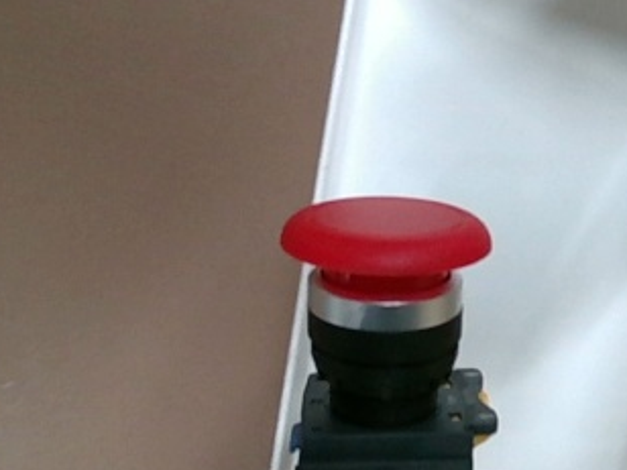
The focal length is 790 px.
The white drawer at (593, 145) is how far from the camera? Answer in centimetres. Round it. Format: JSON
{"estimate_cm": 21}
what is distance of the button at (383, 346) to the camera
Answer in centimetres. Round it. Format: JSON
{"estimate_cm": 14}
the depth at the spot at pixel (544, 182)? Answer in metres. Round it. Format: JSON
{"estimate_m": 0.21}
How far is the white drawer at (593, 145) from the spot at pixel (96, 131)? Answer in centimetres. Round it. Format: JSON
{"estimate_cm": 22}
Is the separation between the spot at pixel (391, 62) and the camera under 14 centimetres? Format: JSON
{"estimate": false}
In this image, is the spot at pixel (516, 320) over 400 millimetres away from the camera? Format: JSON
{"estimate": false}
